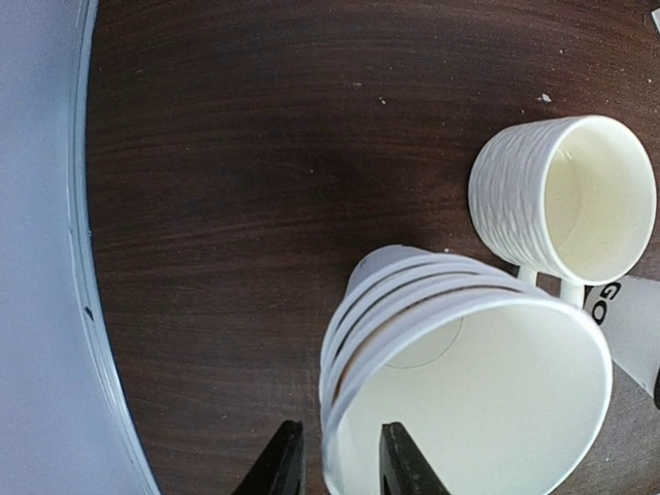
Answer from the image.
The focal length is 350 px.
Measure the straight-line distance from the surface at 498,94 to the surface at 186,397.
~339 millimetres
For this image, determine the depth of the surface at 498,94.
~211 millimetres
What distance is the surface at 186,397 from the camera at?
~256 millimetres
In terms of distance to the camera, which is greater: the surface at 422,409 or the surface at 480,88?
the surface at 480,88
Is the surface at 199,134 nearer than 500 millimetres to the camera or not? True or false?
true
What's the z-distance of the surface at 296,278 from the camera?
~236 millimetres
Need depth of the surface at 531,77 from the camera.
~208 millimetres
